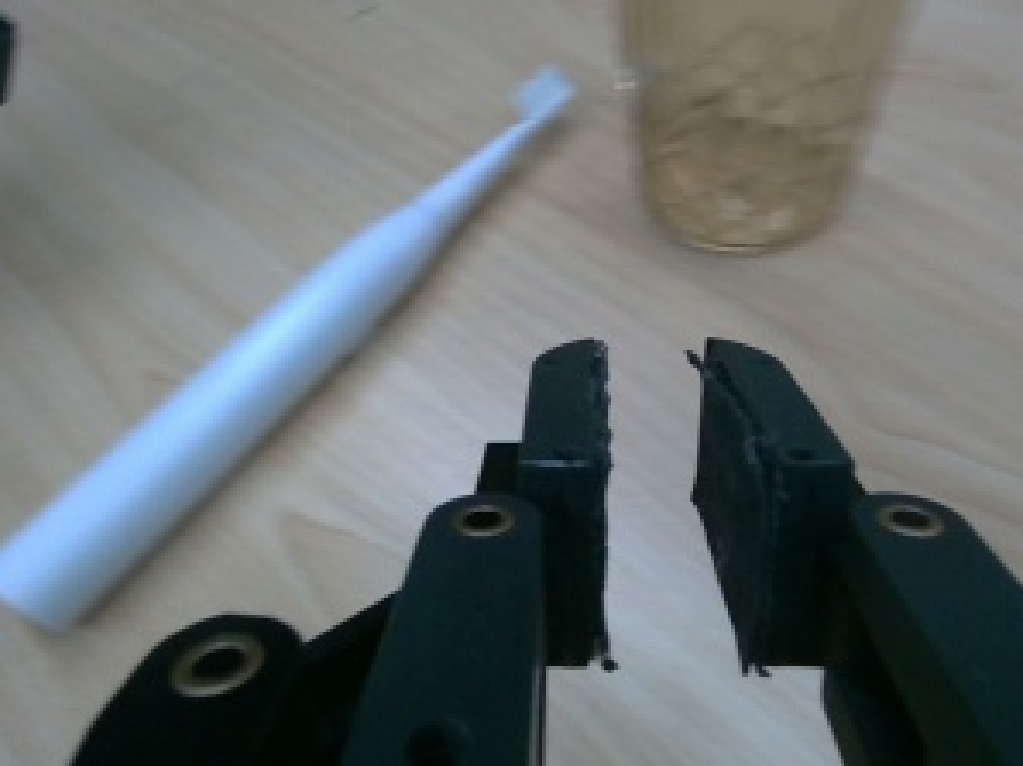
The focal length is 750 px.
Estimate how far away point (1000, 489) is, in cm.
18.8
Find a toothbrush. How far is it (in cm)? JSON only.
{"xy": [70, 554], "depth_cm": 17.8}
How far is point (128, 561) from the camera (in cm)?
18.6
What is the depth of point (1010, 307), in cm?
22.1
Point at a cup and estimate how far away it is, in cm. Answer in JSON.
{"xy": [760, 18], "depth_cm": 17.8}
